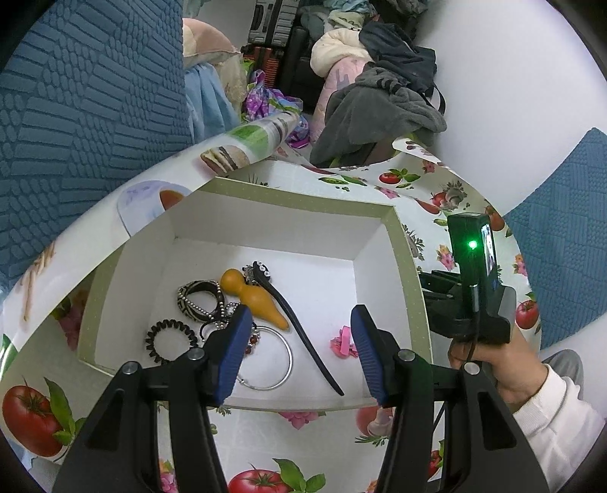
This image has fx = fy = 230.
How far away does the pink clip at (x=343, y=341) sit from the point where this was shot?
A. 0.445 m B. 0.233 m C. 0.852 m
B

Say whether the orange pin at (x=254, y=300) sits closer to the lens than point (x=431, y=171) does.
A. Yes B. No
A

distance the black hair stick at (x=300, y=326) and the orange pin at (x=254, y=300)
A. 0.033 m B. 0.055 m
B

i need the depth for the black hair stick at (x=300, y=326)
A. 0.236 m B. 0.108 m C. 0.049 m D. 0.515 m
A

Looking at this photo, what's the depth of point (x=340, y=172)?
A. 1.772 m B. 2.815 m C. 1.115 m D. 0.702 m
D

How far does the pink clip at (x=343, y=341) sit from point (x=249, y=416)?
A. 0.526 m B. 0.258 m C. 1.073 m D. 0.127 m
D

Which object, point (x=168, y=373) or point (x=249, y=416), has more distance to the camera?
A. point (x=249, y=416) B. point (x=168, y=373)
A

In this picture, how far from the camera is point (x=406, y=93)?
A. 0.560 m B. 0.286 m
A

